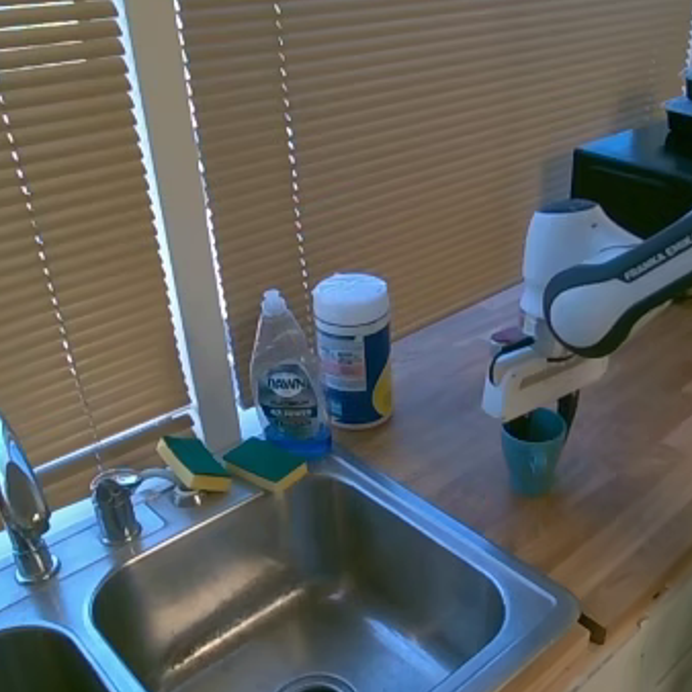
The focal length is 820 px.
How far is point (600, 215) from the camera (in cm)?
92.4
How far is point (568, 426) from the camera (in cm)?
110.5
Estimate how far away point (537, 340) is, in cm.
98.4
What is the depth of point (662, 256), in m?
0.78
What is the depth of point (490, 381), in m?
0.99
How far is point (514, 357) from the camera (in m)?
0.99
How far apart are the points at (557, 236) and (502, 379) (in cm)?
17.9
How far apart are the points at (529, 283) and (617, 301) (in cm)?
16.9
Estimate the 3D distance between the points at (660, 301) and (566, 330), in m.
0.10
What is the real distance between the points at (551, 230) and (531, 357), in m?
0.16
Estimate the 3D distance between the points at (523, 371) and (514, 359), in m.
0.02
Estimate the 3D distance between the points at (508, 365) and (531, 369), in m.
0.04
